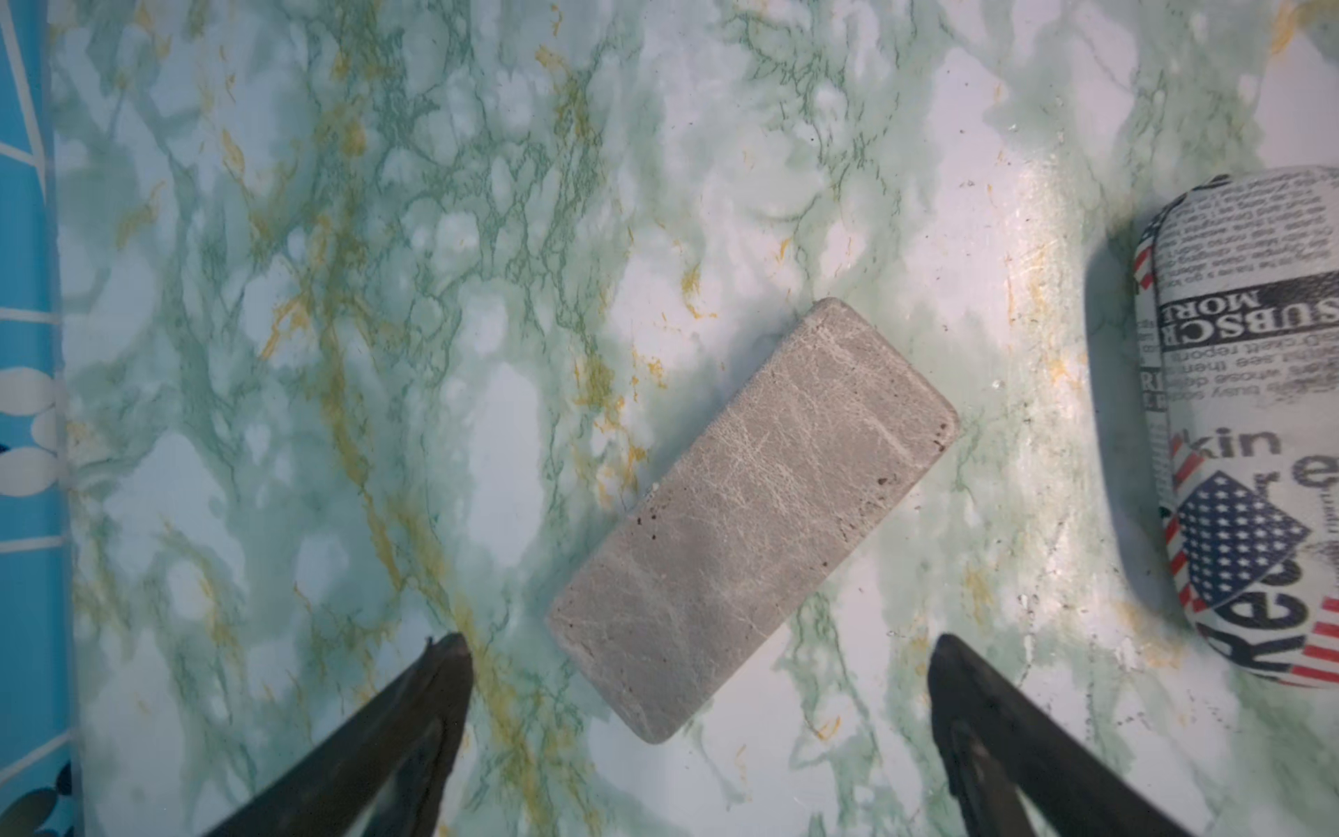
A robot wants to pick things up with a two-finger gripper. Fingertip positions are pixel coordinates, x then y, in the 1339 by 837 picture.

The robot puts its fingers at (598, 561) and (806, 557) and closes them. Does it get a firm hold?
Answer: No

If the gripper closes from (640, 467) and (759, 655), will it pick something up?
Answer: Yes

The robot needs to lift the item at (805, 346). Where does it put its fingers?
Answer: [[666, 433], [820, 593]]

